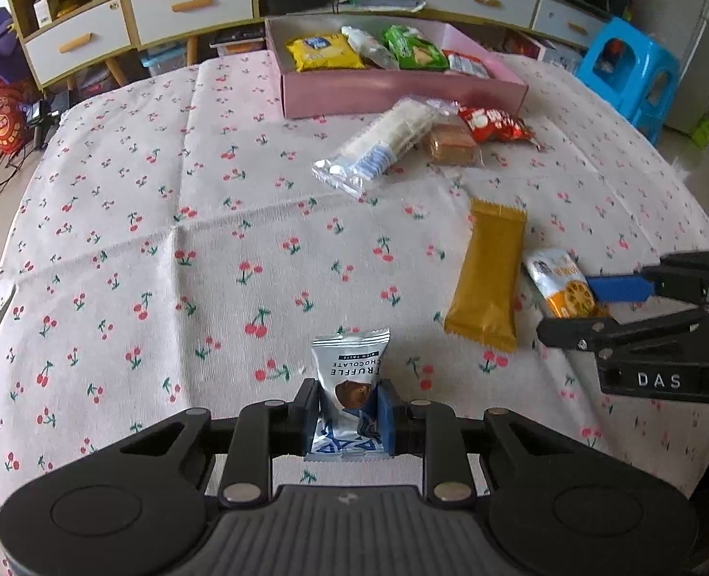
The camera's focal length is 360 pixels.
Query: Who is nearer to the camera, pixel (191, 210) or pixel (620, 117)?
Result: Pixel (191, 210) is closer.
Query: Estimate how far from the lens pixel (263, 280) is. (in m)
Result: Around 0.199 metres.
Query: Pixel (404, 507) and pixel (468, 174): which of them is farther from the lens?
Result: Pixel (468, 174) is more distant.
